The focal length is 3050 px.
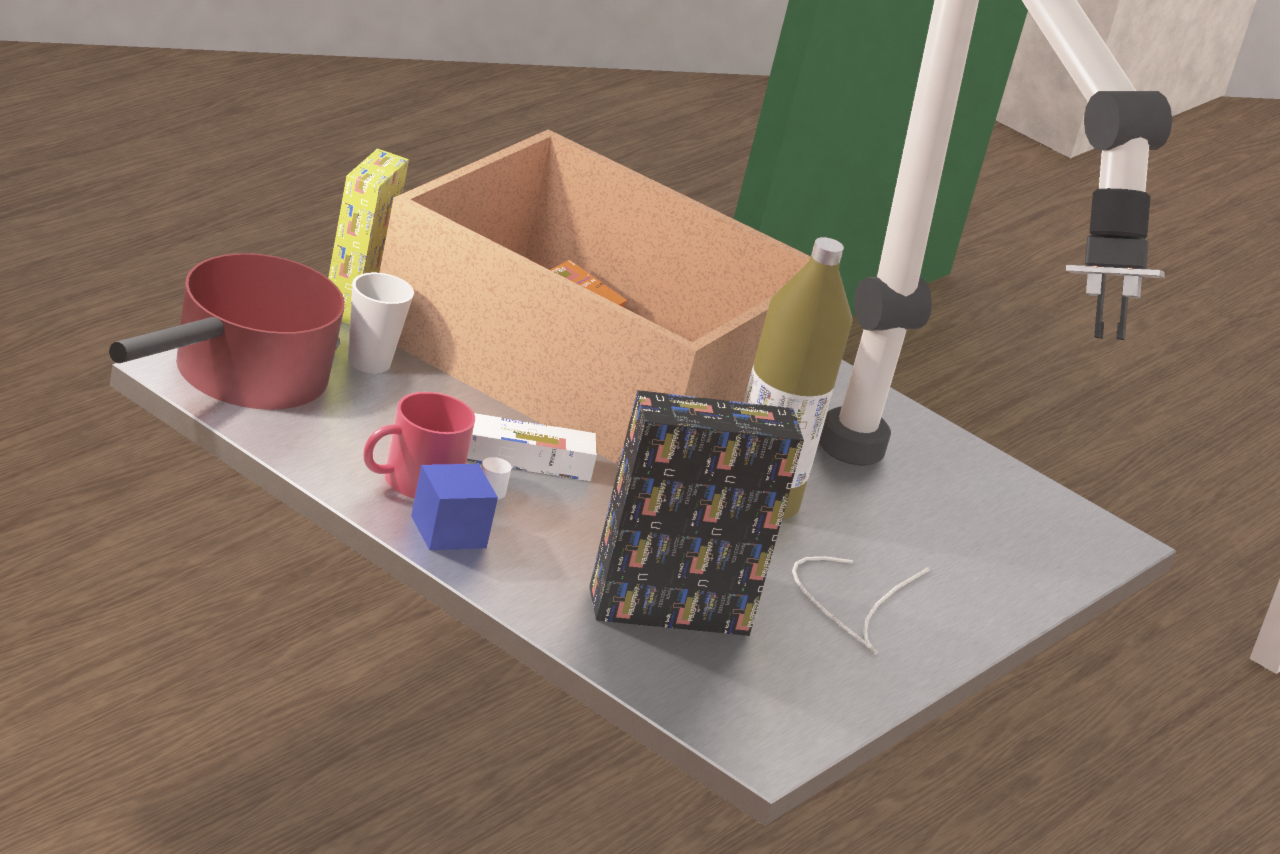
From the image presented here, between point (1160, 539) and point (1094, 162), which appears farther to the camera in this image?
point (1094, 162)

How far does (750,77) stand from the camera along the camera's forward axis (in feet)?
19.670

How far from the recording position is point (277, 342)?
3.183 metres

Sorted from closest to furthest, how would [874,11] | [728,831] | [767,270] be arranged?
1. [767,270]
2. [728,831]
3. [874,11]

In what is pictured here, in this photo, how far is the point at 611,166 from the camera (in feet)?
11.534

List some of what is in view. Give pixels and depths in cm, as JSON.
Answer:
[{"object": "bottle", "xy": [803, 352], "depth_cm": 314.6}, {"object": "box", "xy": [695, 513], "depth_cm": 296.3}]

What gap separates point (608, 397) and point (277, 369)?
0.352m

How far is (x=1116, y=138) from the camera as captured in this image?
2951 mm

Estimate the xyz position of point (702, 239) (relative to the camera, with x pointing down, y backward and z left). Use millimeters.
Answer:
(-214, -3480, -71)

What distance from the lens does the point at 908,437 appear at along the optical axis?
11.375ft

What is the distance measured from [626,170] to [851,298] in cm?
169.4

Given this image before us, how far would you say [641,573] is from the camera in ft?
9.817

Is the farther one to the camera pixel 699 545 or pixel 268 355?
pixel 268 355

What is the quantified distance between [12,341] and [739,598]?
6.162 ft

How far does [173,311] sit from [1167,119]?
216.2cm

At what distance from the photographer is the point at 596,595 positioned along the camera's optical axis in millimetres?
3026

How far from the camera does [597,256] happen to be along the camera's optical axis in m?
3.569

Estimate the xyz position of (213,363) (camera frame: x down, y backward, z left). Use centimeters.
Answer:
(-6.7, -320.4, 44.8)
